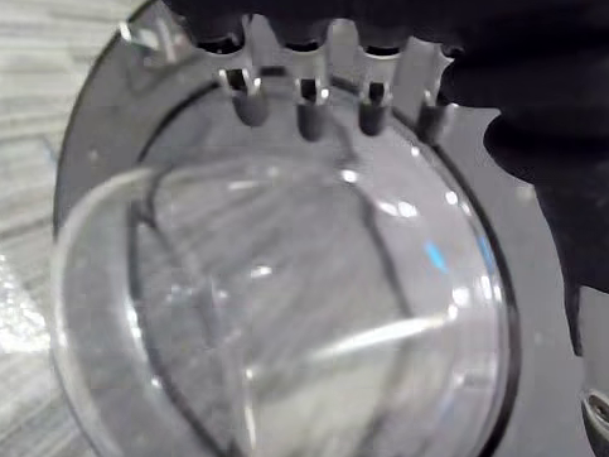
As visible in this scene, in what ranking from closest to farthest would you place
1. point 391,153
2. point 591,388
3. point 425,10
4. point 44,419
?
point 425,10
point 591,388
point 391,153
point 44,419

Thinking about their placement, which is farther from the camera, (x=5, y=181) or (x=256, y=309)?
(x=5, y=181)

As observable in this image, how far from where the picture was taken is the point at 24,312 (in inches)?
19.97

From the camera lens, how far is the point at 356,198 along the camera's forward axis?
18.8 cm

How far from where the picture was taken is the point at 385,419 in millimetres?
203

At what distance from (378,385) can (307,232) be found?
0.088 meters

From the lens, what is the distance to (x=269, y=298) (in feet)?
0.673

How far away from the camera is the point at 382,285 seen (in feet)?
0.611

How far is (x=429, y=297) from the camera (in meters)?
0.197

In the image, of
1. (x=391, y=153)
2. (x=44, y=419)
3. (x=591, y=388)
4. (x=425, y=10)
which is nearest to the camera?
(x=425, y=10)

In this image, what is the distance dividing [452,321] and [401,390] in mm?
46

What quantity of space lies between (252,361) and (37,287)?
1.449 ft

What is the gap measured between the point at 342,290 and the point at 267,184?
0.067 m

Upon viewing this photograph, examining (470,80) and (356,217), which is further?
(356,217)

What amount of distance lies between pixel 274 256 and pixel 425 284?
0.082m

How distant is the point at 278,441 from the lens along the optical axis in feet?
0.720

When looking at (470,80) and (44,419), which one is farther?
(44,419)

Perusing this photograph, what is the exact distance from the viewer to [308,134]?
15.8cm

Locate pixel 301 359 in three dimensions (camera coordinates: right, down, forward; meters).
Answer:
(-0.001, 0.069, 0.202)

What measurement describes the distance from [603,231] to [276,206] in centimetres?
14.7

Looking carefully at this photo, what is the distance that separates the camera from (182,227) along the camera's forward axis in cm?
21.4

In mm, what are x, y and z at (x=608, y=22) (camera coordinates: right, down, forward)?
(41, -28, 46)

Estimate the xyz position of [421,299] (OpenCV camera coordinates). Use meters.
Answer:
(0.063, 0.038, 0.197)
